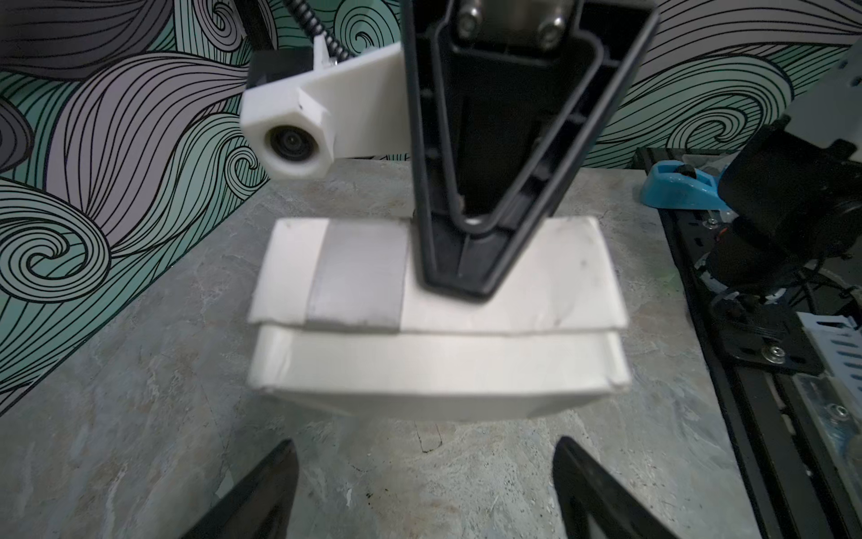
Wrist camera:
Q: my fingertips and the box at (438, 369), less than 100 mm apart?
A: yes
